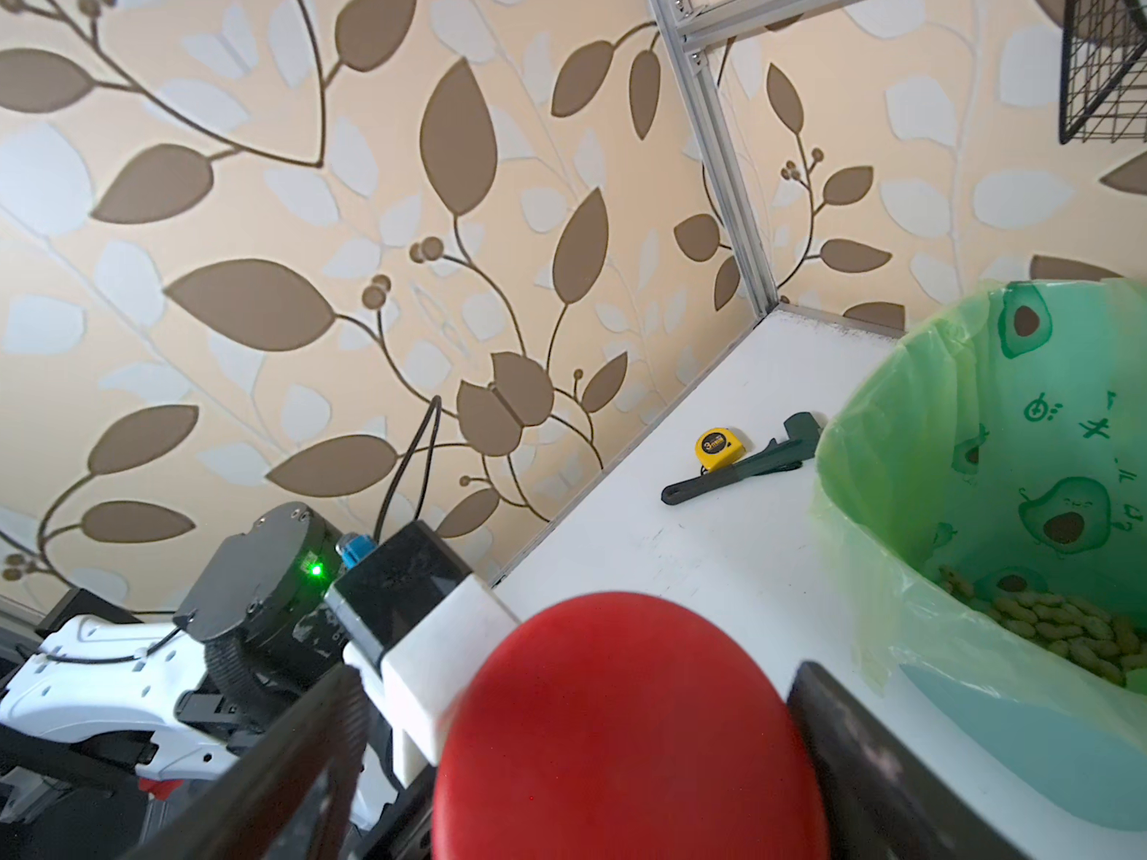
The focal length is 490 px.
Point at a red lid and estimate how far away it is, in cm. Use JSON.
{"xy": [623, 743], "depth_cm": 8.1}
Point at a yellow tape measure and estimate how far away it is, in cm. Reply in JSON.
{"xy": [720, 448], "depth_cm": 68.2}
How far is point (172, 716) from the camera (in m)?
0.293
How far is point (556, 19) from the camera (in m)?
0.604
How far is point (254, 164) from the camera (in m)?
0.521
